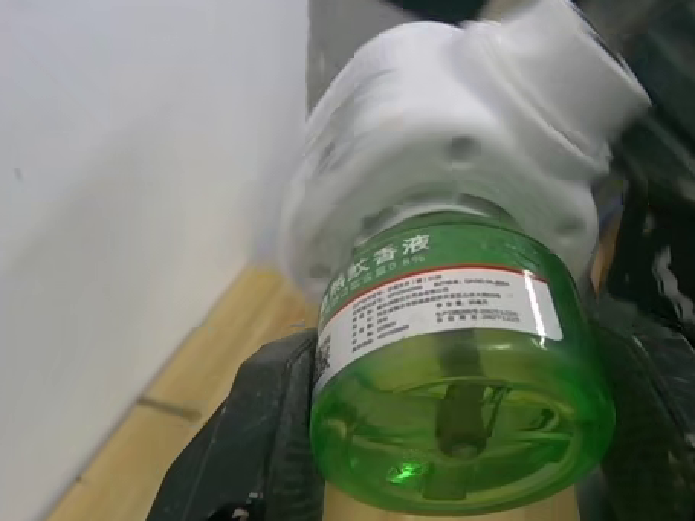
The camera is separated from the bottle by 7.1cm.
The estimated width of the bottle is 3.7cm.
